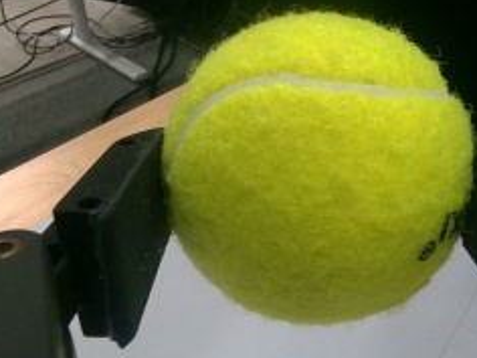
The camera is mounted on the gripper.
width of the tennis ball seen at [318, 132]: 6.7cm
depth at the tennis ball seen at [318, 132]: 8.1cm
